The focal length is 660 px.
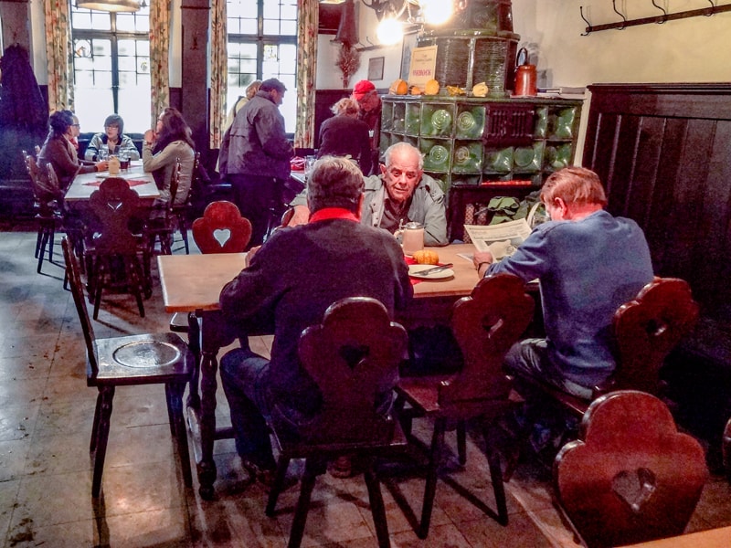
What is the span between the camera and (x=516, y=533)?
238 centimetres

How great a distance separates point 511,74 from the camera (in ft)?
15.0

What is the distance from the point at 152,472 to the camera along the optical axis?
2613 mm

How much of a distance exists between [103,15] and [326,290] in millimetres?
7650

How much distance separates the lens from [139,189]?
482 centimetres

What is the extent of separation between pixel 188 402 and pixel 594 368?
169 centimetres

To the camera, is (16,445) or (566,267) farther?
(16,445)

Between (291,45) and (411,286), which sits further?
(291,45)

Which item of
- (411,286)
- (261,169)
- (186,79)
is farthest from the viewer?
(186,79)

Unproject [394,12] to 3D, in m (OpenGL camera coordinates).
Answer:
(0.22, 1.96, -4.95)

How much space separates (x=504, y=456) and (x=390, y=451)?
1101 millimetres

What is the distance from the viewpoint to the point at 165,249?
5180mm

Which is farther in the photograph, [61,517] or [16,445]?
[16,445]

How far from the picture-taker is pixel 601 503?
1.27 meters

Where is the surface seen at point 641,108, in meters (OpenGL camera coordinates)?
(1.57, 0.94, -3.76)

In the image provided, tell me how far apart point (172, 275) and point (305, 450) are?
3.15ft

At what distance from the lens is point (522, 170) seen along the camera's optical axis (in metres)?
4.58

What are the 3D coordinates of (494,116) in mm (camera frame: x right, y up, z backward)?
(853, 1040, -4363)

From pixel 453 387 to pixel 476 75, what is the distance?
2862mm

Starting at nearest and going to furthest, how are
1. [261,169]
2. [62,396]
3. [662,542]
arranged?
[662,542], [62,396], [261,169]

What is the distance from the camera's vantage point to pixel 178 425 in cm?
247

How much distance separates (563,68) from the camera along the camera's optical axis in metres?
4.52

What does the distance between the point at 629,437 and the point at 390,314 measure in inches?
35.5
